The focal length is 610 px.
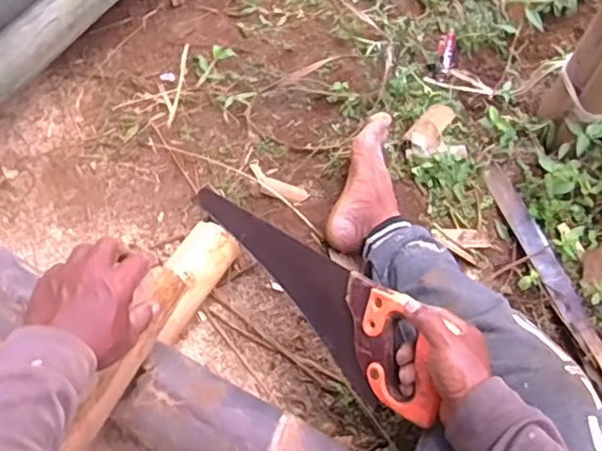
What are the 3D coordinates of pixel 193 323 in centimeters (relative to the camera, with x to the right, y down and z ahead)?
(-15.1, 13.8, 86.1)

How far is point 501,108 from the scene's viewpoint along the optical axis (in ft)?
3.475

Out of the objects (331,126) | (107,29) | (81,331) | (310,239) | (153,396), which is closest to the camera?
(81,331)

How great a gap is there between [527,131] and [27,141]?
84.3 cm

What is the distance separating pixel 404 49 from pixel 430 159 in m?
0.256

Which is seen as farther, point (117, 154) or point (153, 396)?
point (117, 154)

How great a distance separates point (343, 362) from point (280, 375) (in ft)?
0.458

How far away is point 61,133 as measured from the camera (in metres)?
1.033

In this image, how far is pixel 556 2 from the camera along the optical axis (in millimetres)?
1098

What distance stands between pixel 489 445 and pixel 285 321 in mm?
390

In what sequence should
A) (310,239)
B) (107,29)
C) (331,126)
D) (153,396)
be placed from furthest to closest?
(107,29), (331,126), (310,239), (153,396)

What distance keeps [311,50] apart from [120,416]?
76.7 cm

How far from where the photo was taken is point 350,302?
2.257 feet

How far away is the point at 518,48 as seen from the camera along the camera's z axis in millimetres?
1138

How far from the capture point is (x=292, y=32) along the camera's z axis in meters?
1.191

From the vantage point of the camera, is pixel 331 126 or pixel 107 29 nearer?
pixel 331 126

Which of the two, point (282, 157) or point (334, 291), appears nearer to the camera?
point (334, 291)

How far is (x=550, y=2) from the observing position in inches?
43.26

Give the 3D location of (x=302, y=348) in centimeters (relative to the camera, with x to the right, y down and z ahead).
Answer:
(0.2, 17.1, 83.9)

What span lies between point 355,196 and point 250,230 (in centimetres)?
18.5

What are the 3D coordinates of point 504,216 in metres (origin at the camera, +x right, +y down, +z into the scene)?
(0.326, -0.014, 0.962)

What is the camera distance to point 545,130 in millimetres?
1019

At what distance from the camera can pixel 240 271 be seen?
2.972 ft
